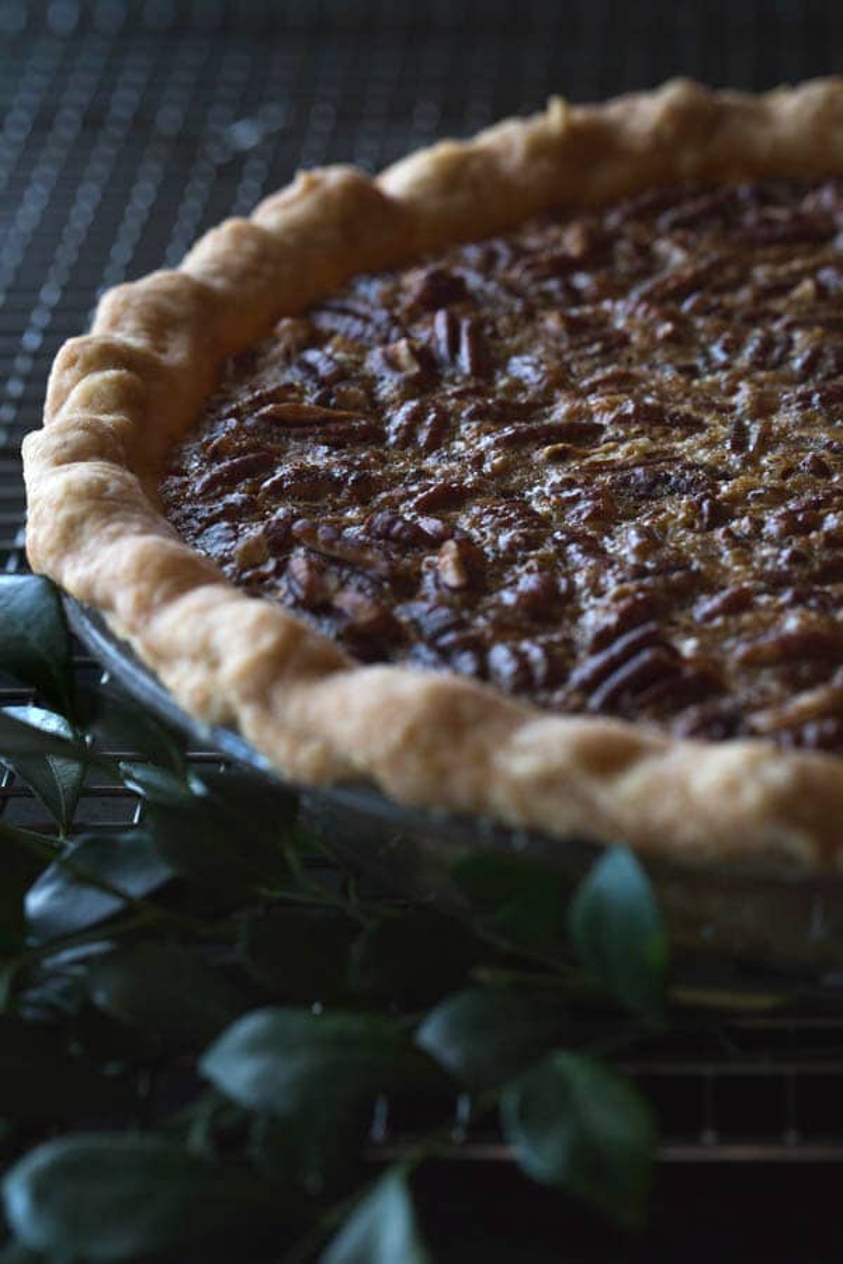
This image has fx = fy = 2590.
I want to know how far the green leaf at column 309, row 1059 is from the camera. 0.495 meters
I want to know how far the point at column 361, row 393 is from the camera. 0.684 meters
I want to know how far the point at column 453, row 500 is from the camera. 0.633 meters
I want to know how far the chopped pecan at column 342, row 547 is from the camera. 0.610 meters
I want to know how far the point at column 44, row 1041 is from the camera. 0.528 meters
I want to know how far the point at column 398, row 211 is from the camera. 0.778 meters
